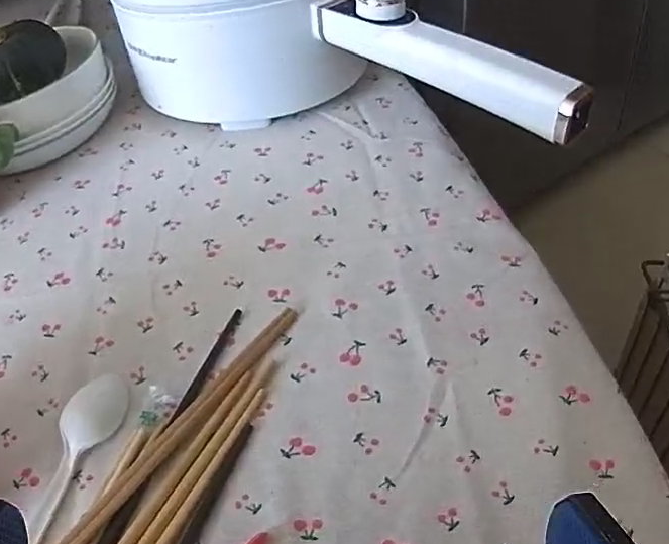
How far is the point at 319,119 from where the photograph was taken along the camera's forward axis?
20.09 inches

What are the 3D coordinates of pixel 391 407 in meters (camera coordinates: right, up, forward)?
(0.030, -0.070, 0.317)

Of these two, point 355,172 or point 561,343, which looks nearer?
point 561,343

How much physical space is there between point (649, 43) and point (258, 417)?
85.3 centimetres

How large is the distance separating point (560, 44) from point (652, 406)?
0.430 m

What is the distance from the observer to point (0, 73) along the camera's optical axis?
441 mm

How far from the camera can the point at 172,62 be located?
1.493 feet

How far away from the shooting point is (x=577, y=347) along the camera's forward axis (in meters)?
0.333

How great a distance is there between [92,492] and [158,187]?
24.8cm

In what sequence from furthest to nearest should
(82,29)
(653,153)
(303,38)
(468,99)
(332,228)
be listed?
1. (653,153)
2. (82,29)
3. (303,38)
4. (332,228)
5. (468,99)

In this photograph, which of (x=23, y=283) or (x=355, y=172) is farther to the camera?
(x=355, y=172)

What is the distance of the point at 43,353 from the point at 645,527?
353 millimetres

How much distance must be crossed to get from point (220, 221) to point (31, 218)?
15.8 cm

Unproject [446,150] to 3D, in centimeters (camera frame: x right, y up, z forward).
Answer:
(8.8, 9.5, 47.4)

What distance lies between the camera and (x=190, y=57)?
1.467 feet

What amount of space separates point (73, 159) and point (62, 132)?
3.4 cm

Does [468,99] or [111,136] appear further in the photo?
[111,136]

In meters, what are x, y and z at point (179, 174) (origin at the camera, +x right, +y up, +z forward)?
(-0.120, 0.077, 0.470)

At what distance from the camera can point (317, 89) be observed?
0.492m

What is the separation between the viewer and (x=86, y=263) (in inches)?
16.04

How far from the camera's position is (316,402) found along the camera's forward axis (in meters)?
0.322

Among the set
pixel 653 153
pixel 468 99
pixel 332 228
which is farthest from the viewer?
pixel 653 153

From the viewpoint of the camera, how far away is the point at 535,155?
0.797 meters
